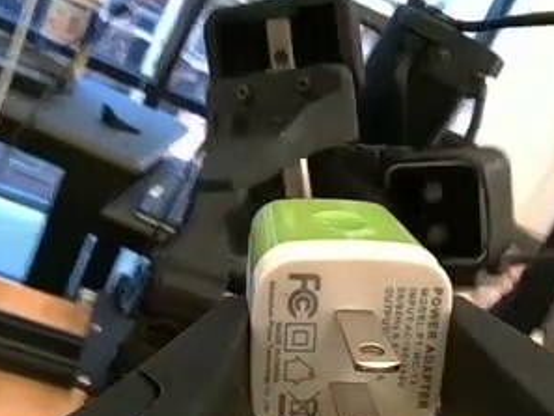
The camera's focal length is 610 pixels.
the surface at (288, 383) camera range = 0.096 meters
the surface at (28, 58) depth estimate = 1.089 meters
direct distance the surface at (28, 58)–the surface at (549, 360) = 1.156 meters
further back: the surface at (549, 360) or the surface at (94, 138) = the surface at (94, 138)
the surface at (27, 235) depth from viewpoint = 2.630 meters
